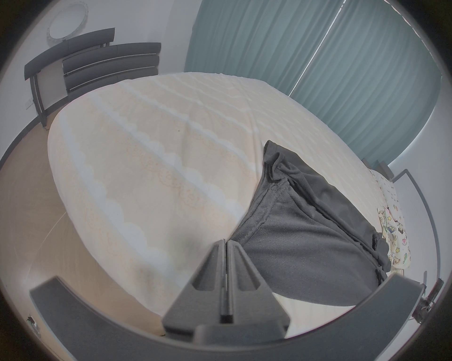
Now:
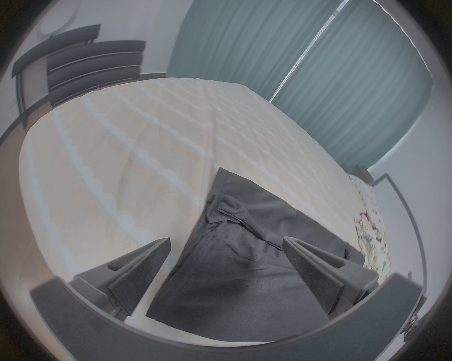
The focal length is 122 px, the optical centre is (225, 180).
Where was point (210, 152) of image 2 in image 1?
[254, 129]
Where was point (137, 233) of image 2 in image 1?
[206, 188]
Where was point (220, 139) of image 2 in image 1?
[259, 122]
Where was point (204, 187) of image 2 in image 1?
[257, 156]
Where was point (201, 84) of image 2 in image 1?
[226, 78]
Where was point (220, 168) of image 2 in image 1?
[269, 141]
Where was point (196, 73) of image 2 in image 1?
[213, 71]
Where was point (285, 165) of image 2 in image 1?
[315, 149]
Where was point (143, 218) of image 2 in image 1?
[210, 175]
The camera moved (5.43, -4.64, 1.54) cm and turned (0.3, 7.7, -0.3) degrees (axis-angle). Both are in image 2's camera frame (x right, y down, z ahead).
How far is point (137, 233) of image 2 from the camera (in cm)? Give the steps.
Same point in image 1: (206, 188)
Lens distortion: too large to triangulate
Estimated depth ≈ 10.2 cm
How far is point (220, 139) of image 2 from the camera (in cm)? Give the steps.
Same point in image 1: (259, 122)
Lens distortion: too large to triangulate
Estimated depth ≈ 25.6 cm
